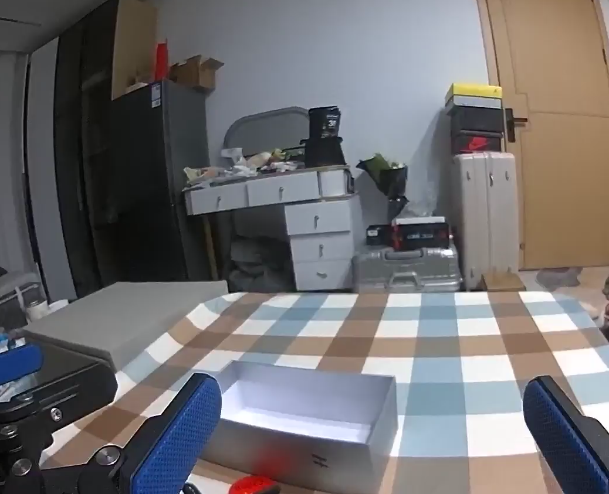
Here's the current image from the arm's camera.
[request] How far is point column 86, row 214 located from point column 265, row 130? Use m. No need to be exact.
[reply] 1.5 metres
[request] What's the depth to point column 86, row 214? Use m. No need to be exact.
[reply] 2.4 metres
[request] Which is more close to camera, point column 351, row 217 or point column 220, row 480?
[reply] point column 220, row 480
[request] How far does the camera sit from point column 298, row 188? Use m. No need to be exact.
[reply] 1.8 metres
